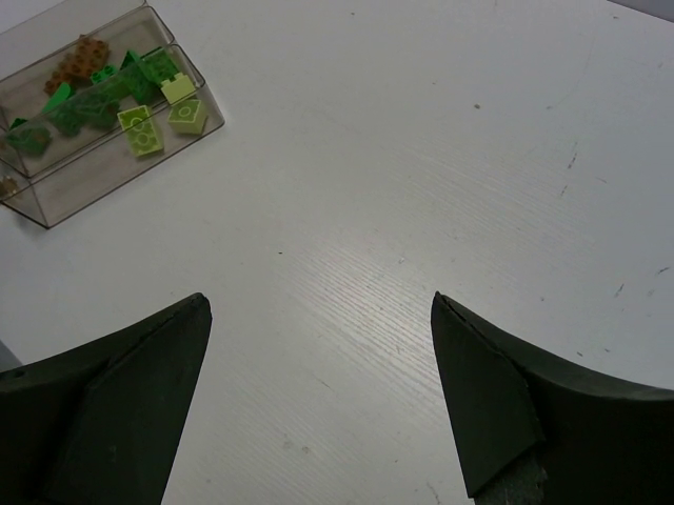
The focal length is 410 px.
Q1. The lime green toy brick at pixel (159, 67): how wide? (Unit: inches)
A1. 1.4

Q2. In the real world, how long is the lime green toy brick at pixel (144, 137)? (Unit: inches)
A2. 2.2

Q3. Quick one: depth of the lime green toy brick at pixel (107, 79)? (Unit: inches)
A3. 17.6

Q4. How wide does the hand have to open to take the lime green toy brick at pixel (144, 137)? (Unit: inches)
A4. 1.2

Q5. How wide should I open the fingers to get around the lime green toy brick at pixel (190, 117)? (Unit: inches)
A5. 1.5

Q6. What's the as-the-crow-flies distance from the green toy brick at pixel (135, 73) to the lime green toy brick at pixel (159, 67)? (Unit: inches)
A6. 1.1

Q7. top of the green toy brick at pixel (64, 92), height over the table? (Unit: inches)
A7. 1.4

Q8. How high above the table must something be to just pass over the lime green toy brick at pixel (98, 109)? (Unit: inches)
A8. 1.6

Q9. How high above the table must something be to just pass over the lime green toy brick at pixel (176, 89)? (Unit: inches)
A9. 1.7

